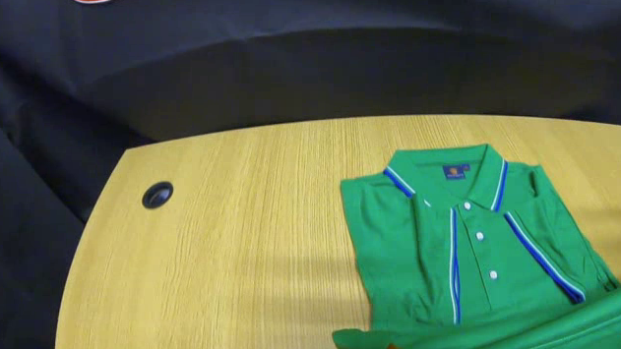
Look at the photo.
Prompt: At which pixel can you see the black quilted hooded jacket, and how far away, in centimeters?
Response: not in the image

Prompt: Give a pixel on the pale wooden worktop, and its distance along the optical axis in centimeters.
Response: [214, 276], 29.9 centimetres

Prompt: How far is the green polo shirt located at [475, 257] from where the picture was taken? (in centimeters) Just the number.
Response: 26.4

